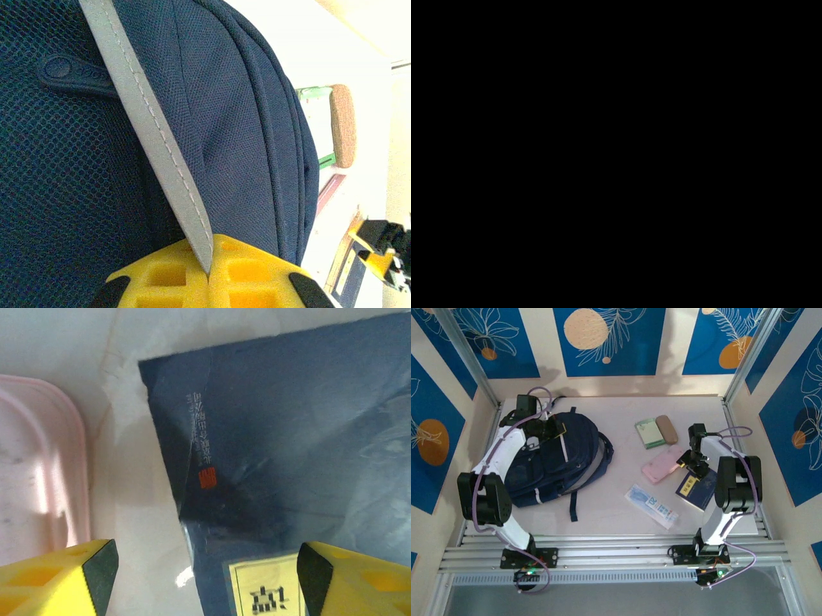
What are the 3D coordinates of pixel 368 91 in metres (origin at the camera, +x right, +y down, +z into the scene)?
(0.390, -0.150, 0.601)

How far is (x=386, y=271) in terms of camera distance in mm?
448

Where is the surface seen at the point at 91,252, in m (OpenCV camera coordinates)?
(-0.039, 0.034, 0.086)

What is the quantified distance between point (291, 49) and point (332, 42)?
144 millimetres

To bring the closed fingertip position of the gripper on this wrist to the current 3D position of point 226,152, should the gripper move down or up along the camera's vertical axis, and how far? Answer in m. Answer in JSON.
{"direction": "up", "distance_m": 0.035}

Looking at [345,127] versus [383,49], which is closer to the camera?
[345,127]

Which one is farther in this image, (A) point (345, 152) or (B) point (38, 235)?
(A) point (345, 152)

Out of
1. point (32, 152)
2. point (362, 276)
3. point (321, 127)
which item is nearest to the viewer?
point (32, 152)

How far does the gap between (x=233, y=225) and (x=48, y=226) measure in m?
0.07

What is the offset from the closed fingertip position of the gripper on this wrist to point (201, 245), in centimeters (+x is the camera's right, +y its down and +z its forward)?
(-0.3, -1.0, -2.4)

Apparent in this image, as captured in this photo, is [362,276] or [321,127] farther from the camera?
[362,276]

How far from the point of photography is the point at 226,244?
0.267ft

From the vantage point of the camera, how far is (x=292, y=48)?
422mm

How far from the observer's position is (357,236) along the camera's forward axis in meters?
0.46

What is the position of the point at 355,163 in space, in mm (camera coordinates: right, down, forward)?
(333, 21, 558)

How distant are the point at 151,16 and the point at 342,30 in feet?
1.88

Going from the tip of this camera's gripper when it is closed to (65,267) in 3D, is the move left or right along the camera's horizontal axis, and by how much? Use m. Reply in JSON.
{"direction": "left", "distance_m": 0.048}

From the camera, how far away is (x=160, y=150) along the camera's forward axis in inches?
2.71

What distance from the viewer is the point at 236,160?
4.48 inches

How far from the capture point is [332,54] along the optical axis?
0.50 m

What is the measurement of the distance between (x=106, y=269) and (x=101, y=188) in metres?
0.03

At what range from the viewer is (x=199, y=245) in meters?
0.07

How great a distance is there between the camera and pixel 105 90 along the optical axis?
0.09 m

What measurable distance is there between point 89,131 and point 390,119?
2.890 feet

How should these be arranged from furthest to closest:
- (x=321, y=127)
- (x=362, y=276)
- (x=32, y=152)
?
(x=362, y=276) → (x=321, y=127) → (x=32, y=152)

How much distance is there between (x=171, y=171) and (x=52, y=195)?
0.04 meters

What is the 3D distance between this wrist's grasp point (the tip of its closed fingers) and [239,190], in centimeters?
3.0
